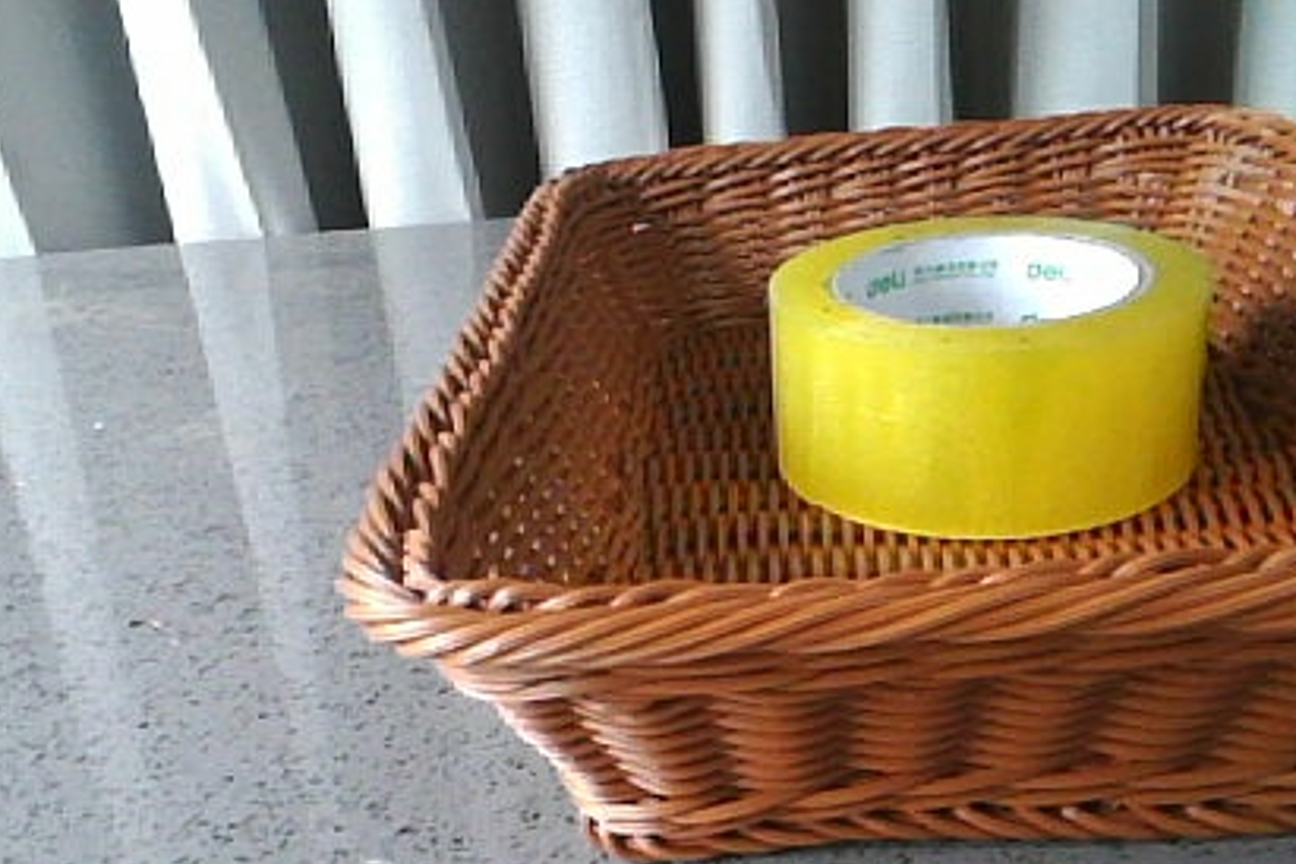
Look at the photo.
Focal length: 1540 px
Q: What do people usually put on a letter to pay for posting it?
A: A postage stamp
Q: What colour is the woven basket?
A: The basket is brown.
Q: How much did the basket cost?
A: I can't tell the basket's price from a photo.
Q: I want to know how far the tape at pixel 991,373 is from the camera. Tell me briefly.
A: 0.356 m from the camera.
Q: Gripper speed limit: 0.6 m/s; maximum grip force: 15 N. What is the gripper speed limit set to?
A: 0.6 m/s
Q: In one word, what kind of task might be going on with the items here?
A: Sorting
Q: Ignore everything else; how wide is the tape at pixel 991,373? Tell me briefly.
A: About 0.107 m, judging by the image.
